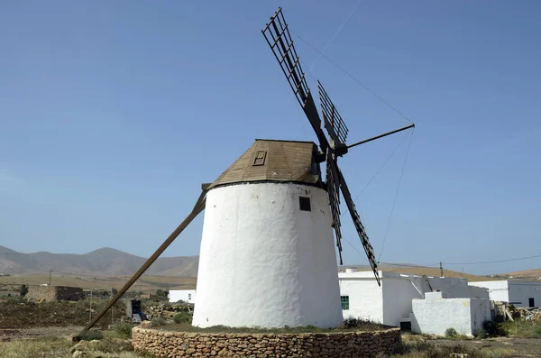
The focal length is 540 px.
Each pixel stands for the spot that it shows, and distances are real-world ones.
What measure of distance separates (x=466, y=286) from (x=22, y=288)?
35724mm

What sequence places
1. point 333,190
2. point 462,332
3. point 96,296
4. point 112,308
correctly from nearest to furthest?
point 333,190
point 462,332
point 112,308
point 96,296

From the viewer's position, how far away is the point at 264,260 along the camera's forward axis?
583 inches

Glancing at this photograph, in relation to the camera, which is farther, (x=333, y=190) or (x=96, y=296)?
(x=96, y=296)

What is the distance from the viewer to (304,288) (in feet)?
48.6

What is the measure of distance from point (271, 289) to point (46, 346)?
729 cm

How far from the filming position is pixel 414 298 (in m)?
26.3

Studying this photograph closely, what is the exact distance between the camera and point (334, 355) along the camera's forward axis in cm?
1345

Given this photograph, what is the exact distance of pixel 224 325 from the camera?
14766 mm

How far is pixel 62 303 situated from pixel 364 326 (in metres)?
26.1

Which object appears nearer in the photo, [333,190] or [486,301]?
[333,190]

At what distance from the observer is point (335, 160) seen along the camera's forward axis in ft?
58.3

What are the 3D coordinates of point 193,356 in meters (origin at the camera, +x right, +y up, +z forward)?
(-1.93, -4.45, 13.60)

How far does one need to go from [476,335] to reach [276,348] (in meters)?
14.0

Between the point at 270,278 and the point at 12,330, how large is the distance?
46.8ft

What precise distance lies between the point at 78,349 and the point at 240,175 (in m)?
6.77

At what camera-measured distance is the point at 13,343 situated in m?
17.2

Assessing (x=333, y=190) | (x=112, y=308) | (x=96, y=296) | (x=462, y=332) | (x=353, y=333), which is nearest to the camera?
(x=353, y=333)

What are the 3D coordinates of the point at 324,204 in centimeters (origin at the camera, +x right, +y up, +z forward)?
(161, -76, 1625)

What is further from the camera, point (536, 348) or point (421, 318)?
point (421, 318)

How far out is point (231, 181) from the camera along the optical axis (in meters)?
15.8

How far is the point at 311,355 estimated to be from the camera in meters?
13.2

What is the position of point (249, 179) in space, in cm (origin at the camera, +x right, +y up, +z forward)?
(-61, 0, 1555)
